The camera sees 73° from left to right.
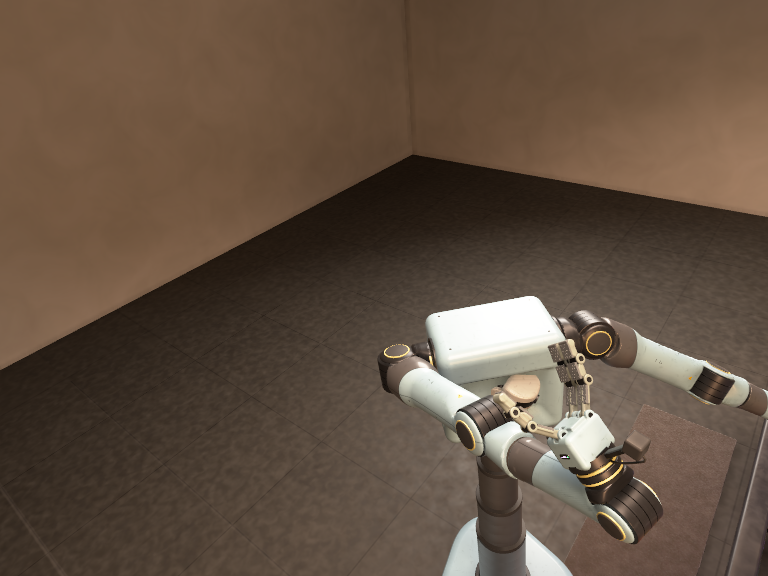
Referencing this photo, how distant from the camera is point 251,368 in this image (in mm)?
3348

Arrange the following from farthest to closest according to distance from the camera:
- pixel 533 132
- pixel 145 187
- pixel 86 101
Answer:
pixel 533 132
pixel 145 187
pixel 86 101

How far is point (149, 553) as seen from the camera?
2336 mm

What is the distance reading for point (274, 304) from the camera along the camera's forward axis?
3.953 meters

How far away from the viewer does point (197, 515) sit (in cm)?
247.8

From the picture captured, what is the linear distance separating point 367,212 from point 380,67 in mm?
1717

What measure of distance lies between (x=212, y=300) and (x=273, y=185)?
4.701 feet

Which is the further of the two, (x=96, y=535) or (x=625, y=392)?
(x=625, y=392)

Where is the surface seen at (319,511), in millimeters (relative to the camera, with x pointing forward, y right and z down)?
(2442, -306, 1061)

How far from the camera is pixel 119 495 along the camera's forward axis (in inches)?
102.80

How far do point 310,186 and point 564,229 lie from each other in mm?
2548

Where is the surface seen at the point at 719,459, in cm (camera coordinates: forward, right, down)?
(247.3, 161.3, 82.5)

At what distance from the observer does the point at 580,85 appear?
16.098ft

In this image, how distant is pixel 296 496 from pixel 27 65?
305.4 centimetres

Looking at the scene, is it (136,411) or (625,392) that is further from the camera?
(136,411)

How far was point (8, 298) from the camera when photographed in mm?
3467

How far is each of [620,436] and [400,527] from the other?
1.233 metres

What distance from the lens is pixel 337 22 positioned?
4996 mm

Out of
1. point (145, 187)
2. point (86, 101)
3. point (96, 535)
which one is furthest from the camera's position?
point (145, 187)

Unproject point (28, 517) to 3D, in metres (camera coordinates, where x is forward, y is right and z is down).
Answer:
(2.548, -1.761, 1.137)

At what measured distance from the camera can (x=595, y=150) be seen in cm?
510.8

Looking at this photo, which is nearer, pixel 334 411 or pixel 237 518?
pixel 237 518

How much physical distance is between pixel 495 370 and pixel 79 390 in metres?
3.094
